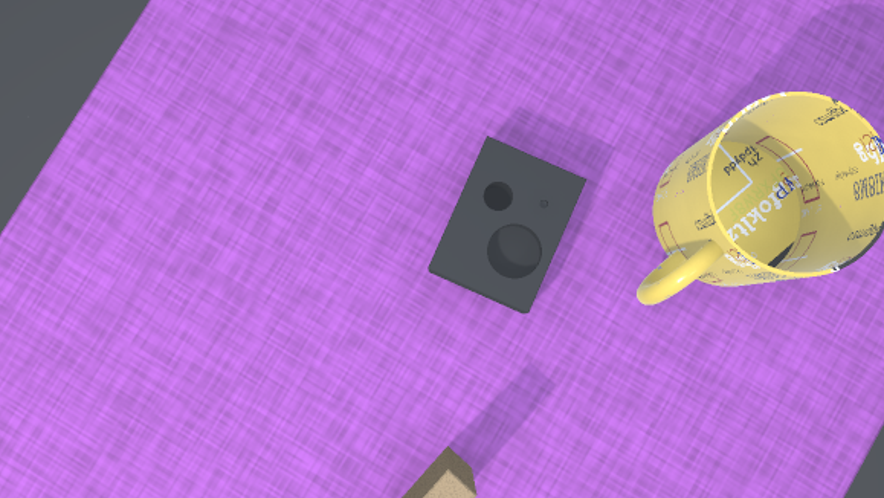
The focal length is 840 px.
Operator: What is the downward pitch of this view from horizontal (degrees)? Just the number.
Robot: 85
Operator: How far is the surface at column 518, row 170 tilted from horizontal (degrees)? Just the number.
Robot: 0
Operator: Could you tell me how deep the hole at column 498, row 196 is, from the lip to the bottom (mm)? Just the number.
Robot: 19
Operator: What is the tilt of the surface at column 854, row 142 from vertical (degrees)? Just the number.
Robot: 0
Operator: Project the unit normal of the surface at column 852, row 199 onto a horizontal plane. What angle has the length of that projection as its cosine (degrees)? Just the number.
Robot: 0
